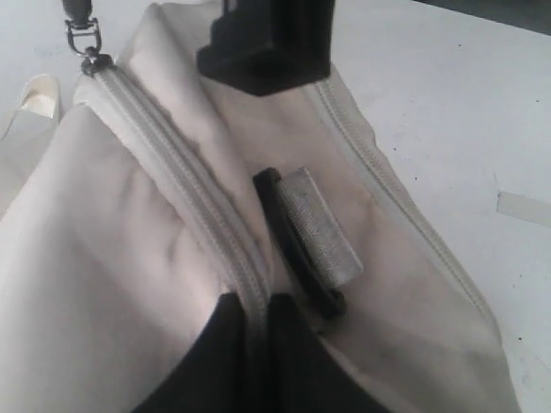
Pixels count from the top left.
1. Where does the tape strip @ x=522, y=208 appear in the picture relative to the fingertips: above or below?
In the picture, the tape strip @ x=522, y=208 is above the fingertips.
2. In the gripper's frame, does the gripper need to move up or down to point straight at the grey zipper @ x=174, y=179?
The gripper should go up.
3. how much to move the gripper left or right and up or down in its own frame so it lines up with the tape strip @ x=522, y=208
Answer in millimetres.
Go 201 mm right and 52 mm down.
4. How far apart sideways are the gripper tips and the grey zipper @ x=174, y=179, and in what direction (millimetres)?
22 mm left or so.
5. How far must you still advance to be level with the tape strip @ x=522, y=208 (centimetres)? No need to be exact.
22 cm more.
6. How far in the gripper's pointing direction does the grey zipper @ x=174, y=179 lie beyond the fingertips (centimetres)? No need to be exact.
Estimated 2 cm.
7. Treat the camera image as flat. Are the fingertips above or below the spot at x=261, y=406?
In the camera image, the fingertips are above the spot at x=261, y=406.
